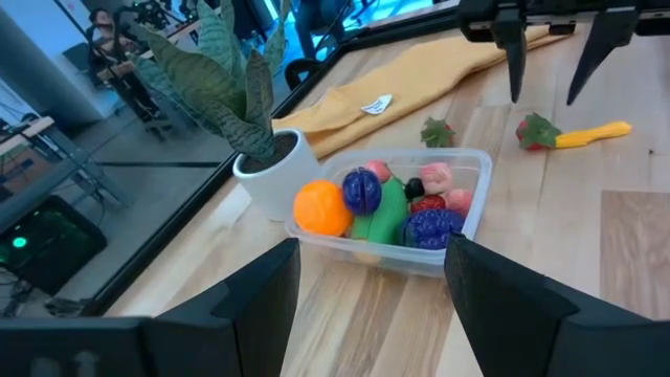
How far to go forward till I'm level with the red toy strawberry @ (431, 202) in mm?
182 millimeters from the fingertips.
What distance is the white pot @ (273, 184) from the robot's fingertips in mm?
Close to 285 millimeters.
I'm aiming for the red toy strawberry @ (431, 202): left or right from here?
Right, as far as I can tell.
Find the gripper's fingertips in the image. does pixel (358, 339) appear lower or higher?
Pixel (358, 339) is lower in the image.
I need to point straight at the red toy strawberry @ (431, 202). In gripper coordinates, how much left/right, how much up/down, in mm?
Move the gripper 72 millimeters to the right and 55 millimeters down.
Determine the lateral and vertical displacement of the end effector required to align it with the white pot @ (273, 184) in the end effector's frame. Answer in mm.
To center the white pot @ (273, 184) on the tool axis, the gripper moves 84 millimeters to the left and 67 millimeters down.
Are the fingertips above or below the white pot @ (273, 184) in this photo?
The fingertips appear below the white pot @ (273, 184) in the photo.
